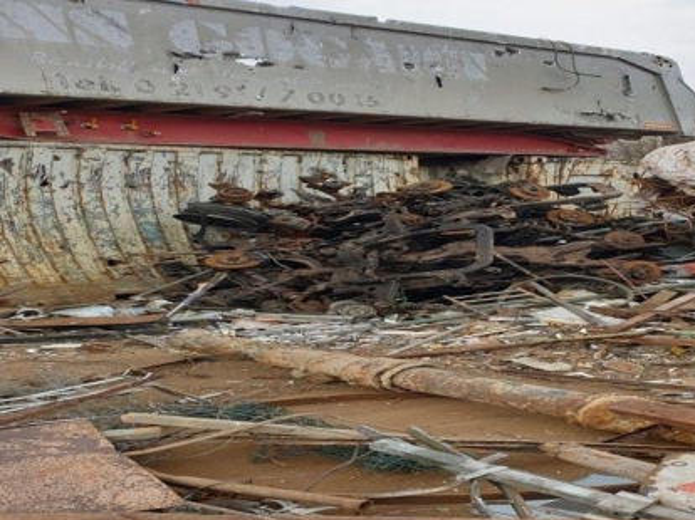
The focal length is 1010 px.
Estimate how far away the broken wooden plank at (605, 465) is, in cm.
312.4
